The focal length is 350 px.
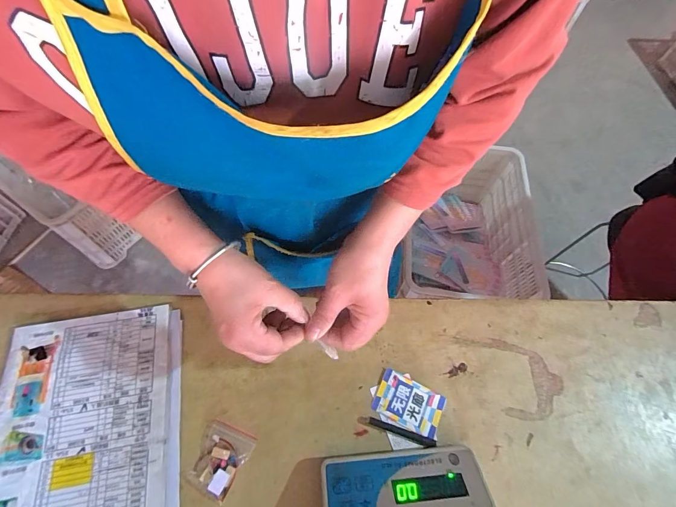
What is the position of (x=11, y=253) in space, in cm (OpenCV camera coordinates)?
(-128.1, -0.1, 136.1)

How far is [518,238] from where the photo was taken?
47.15 inches

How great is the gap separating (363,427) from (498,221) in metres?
1.16

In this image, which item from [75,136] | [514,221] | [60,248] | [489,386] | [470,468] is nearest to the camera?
[75,136]

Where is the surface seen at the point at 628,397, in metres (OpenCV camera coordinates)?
(0.413, 0.204, 0.492)

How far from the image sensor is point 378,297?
13.65 inches

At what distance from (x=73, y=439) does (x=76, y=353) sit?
4.28 inches

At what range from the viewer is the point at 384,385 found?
48.0 centimetres

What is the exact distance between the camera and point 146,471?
0.42m

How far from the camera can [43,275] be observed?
52.52 inches

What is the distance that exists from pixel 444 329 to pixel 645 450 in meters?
0.29

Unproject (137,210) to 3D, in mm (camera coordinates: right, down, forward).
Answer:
(-176, -38, 305)

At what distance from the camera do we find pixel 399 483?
39.9cm

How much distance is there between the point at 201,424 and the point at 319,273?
25.0 cm

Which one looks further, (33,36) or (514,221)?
(514,221)

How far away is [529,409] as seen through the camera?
1.571ft

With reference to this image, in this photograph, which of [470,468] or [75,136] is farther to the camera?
[470,468]

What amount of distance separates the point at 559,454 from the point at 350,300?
0.37 m

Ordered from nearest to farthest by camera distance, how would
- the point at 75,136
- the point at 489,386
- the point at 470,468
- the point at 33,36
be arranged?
the point at 33,36 < the point at 75,136 < the point at 470,468 < the point at 489,386

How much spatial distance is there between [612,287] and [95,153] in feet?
3.83

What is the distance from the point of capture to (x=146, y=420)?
447mm

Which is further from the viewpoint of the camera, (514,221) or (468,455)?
(514,221)

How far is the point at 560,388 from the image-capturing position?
0.49m
